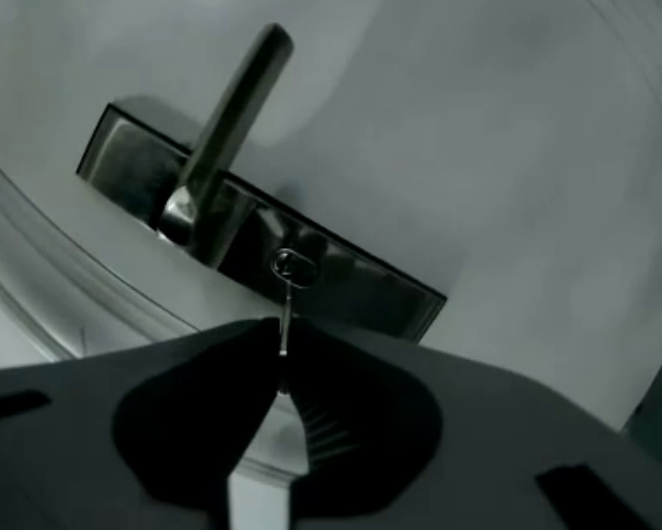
est. distance the single round keyhole @ x=287, y=268 to the spot at x=353, y=296 - 0.056 meters
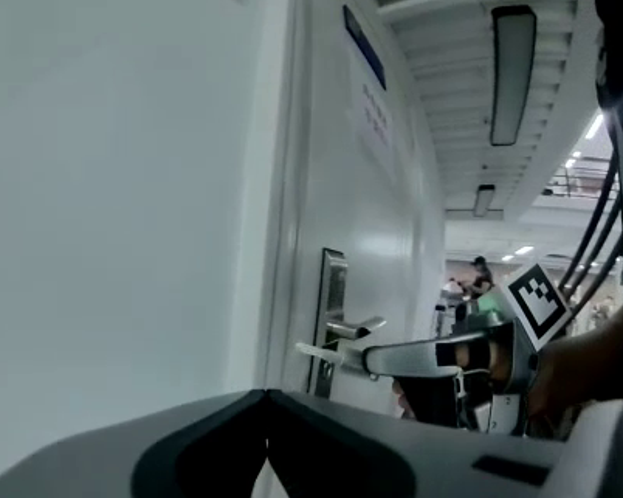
est. distance the spot at x=64, y=138 to the spot at x=192, y=101 - 0.126 meters
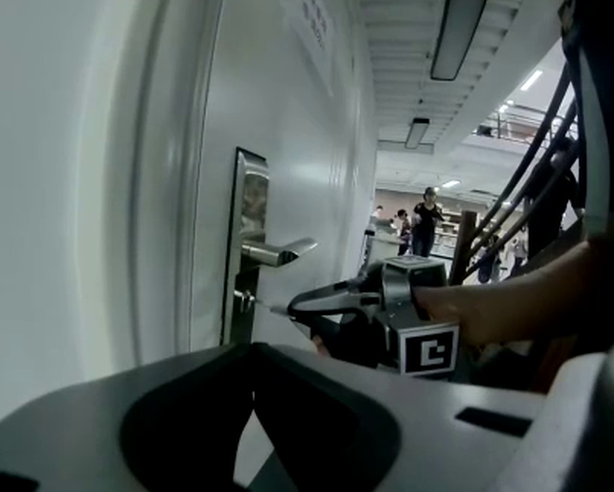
est. distance the spot at x=81, y=55 to the lock plate @ x=250, y=236 - 0.259 meters
